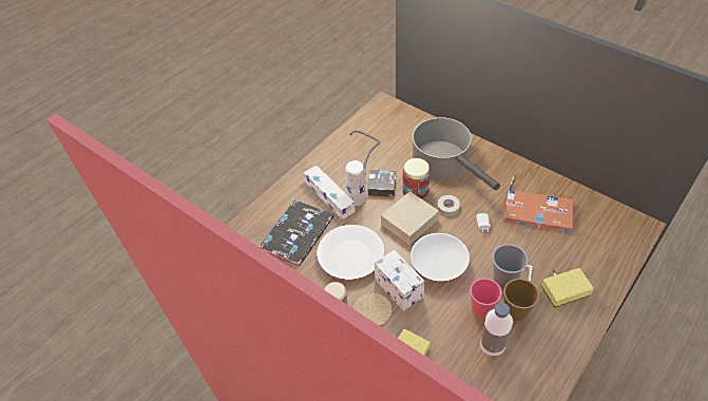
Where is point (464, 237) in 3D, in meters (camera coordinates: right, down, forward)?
(0.298, 0.101, 1.555)

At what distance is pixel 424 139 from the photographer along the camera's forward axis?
1.779 metres

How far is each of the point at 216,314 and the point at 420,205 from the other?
62.8 cm

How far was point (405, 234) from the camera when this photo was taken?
1.532m

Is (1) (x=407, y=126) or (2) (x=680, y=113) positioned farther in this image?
(1) (x=407, y=126)

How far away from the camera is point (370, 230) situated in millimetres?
1562

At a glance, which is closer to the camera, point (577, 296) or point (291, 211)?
point (577, 296)

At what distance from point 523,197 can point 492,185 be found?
0.150 m

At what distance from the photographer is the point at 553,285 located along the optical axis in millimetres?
1402

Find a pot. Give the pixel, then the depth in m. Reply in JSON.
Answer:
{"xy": [446, 145], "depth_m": 1.786}

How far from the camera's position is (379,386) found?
34.32 inches

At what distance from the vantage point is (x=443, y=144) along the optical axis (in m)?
1.790

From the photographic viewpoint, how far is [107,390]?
2139 mm

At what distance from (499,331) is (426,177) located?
0.508 m

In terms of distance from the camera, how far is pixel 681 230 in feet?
8.038

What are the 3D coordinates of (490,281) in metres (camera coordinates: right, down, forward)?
(0.325, 0.192, 1.371)

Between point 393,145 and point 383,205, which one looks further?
point 393,145

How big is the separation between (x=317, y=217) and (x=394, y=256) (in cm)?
28.3

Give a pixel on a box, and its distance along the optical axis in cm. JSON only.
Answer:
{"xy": [329, 192], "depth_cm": 163.3}

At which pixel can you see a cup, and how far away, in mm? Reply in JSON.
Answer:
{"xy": [520, 298], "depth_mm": 1402}
